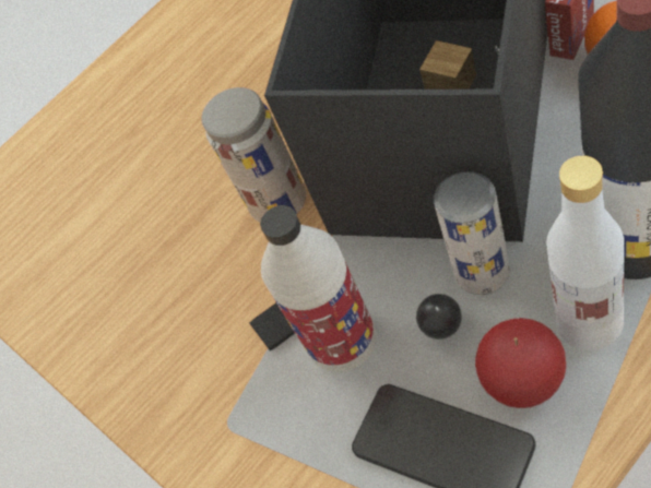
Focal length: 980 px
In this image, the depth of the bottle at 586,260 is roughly 0.748 m.
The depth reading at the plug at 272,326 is 0.958 m.
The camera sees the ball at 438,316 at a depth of 0.881 m.
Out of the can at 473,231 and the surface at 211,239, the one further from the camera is the surface at 211,239.
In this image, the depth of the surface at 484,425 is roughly 0.848 m.
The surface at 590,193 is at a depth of 0.694 m.
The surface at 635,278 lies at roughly 0.893 m from the camera.
